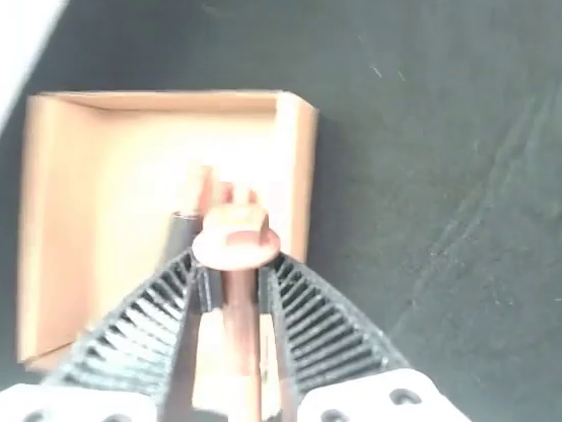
The black table seen at (469,157) is at a depth of 23cm.
Seen from the camera, the surface at (98,225) lies at a depth of 30cm.
The surface at (317,106) and the black table seen at (469,157) are 8cm apart.
The depth of the surface at (449,353) is 23cm.
The camera is separated from the surface at (359,399) by 8cm.
The z-distance from the camera to the surface at (317,106) is 25cm.
Comparing how far the surface at (329,210) and the surface at (100,220) are from the camera, the farther is the surface at (100,220).
The depth of the surface at (228,130) is 27cm.
